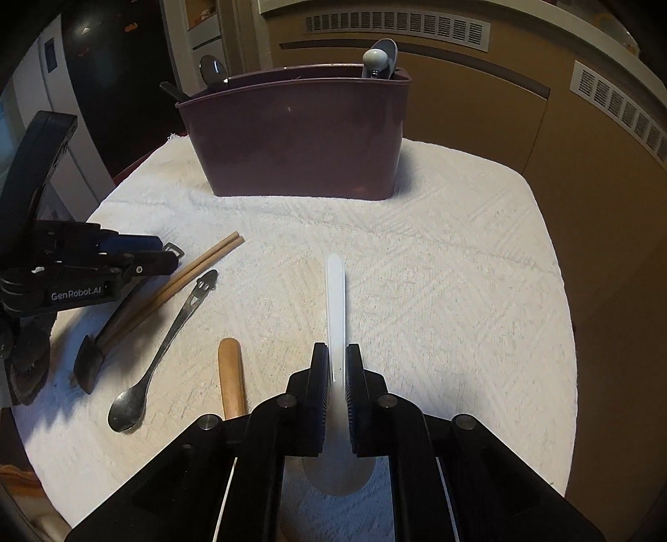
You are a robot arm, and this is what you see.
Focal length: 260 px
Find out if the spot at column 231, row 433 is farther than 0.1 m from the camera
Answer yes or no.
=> No.
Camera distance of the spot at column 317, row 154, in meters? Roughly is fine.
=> Roughly 0.18 m.
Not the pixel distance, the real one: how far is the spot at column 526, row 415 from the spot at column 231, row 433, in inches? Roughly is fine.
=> Roughly 6 in.
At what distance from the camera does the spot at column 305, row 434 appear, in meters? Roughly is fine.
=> Roughly 0.07 m.
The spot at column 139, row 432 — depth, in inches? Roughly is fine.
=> Roughly 4 in.
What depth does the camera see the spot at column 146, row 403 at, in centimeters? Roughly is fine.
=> Roughly 12 cm.
